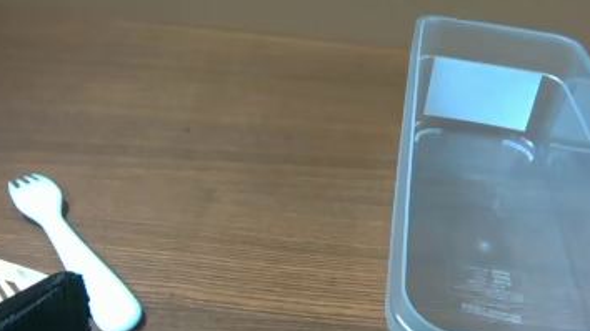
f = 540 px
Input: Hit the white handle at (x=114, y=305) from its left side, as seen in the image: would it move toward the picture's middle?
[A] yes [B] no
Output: A
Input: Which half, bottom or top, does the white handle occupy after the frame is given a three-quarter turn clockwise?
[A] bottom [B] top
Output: A
